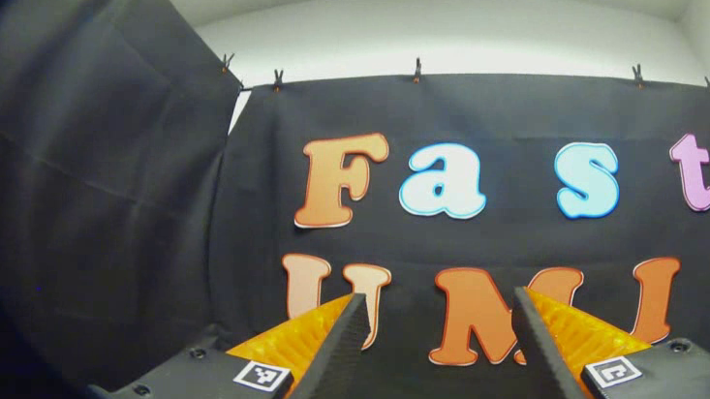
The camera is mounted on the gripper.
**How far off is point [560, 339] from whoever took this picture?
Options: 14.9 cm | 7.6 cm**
7.6 cm

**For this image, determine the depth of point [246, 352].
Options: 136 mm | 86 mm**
86 mm

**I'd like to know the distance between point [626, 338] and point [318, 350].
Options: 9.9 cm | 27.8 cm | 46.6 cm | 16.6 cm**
9.9 cm

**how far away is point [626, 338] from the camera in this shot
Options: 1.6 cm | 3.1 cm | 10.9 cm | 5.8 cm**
5.8 cm

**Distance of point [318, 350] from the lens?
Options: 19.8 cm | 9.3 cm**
9.3 cm

